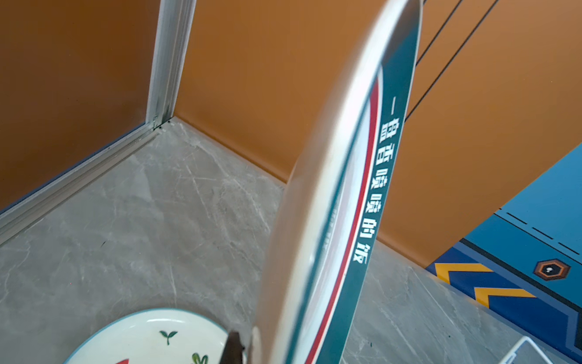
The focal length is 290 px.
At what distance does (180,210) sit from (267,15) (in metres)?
0.320

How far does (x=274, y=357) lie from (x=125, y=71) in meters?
0.507

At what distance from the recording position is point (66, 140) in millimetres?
389

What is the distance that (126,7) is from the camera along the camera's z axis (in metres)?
0.387

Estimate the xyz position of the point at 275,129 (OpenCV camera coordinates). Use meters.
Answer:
(-0.034, -0.095, 0.566)

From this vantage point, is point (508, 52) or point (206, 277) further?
point (508, 52)

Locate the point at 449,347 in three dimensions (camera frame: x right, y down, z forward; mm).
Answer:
(238, 237, 491)

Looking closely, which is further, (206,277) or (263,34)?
(263,34)

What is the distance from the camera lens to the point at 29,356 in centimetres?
24.1

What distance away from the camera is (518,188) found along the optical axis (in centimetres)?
51.3

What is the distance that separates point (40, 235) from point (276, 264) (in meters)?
0.380

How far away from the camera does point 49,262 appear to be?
29.9 cm

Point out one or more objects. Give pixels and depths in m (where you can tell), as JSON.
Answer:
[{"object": "dark-ringed plate", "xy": [338, 214]}, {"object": "grey bench", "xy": [96, 232], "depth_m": 0.347}]

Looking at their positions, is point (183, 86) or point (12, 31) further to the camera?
point (183, 86)

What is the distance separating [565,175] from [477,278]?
22.5 cm

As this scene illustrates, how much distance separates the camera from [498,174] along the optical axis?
0.510 meters

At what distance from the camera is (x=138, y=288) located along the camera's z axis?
326 millimetres

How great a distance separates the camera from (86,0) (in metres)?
0.320
